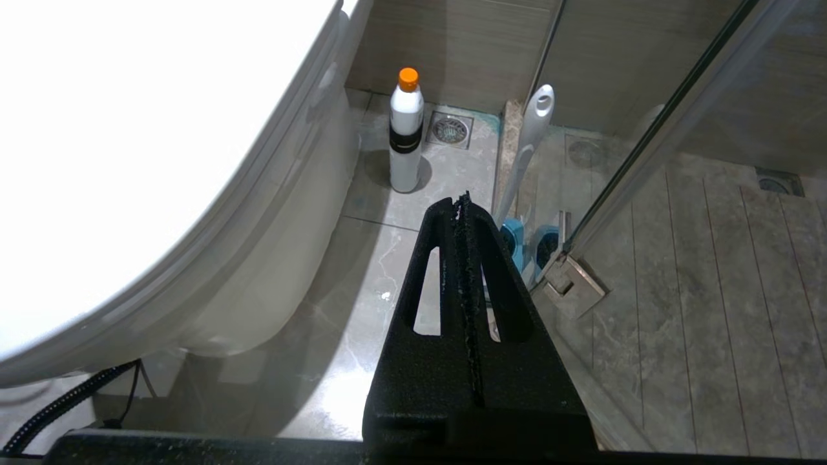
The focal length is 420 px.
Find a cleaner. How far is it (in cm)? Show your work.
Pixel: (405, 132)
Edge pixels: (389, 129), (422, 130)
Size in the image = √((422 - 389)² + (130 - 129)²) = 33 px
Real size ≈ 5.8 cm
Depth = focal length · real size / size in the image = 420 · 5.8 / 33 = 73.8 cm
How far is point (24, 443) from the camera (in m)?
0.608
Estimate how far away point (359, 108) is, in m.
0.972
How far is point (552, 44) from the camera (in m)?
0.750
